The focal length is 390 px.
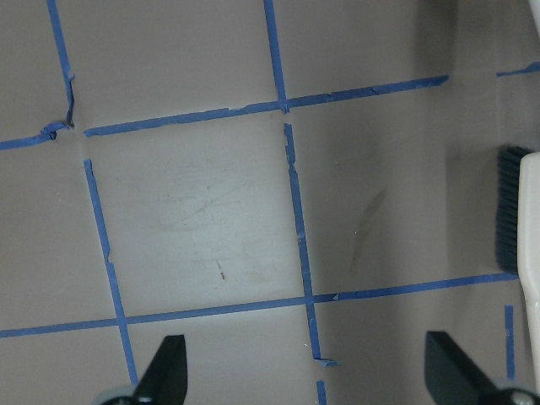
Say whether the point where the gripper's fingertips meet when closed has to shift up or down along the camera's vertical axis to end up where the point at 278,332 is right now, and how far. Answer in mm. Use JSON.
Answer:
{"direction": "down", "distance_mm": 104}

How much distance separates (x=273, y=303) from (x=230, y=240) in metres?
0.095

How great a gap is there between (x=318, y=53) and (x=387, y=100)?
0.094 m

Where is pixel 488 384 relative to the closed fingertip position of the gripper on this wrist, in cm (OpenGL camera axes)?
(4.9, 0.6, 4.9)

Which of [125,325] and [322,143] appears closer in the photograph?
[322,143]

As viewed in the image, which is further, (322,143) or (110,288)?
(110,288)

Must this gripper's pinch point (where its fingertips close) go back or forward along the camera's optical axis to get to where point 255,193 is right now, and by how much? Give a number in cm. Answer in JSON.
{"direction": "forward", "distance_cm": 30.4}

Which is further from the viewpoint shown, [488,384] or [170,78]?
[170,78]

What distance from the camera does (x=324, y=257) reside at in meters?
0.475

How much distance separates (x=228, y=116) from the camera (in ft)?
1.473

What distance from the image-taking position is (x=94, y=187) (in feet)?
1.539

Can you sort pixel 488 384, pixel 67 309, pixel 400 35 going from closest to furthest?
pixel 488 384, pixel 400 35, pixel 67 309

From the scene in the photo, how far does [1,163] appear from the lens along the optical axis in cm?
46.7

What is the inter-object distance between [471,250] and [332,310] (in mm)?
181

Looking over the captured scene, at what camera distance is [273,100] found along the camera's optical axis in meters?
0.444

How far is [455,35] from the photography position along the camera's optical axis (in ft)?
1.393

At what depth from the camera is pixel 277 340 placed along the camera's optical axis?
496 millimetres

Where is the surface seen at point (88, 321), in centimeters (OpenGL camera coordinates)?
(-23.6, -15.0, -50.0)

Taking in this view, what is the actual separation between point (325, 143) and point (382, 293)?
19.6 cm

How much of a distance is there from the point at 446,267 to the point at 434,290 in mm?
32

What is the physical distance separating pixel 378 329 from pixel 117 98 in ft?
1.372

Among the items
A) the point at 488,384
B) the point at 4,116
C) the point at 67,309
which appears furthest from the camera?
the point at 67,309

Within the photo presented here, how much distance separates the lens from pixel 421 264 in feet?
1.546

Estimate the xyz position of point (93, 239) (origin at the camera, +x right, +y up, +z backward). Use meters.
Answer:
(-0.220, -0.043, -0.480)

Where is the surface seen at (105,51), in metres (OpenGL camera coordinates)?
(-0.188, 0.173, -0.441)

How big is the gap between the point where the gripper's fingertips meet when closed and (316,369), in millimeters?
377

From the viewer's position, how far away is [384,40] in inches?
16.87
